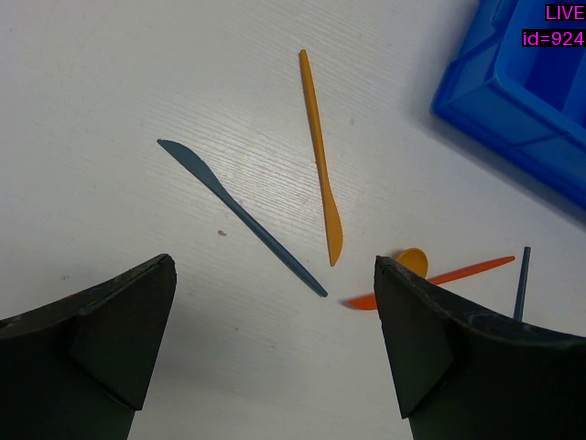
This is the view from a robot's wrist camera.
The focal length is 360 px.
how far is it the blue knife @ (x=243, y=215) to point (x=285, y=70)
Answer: 132 mm.
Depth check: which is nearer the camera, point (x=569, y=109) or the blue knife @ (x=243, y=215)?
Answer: The blue knife @ (x=243, y=215).
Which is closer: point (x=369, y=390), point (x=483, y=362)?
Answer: Point (x=483, y=362).
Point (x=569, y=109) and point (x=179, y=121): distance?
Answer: 398 mm.
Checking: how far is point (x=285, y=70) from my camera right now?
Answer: 310 mm.
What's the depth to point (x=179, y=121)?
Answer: 289 mm.
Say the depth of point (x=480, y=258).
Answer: 353 mm.
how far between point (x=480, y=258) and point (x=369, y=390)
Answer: 167 mm.
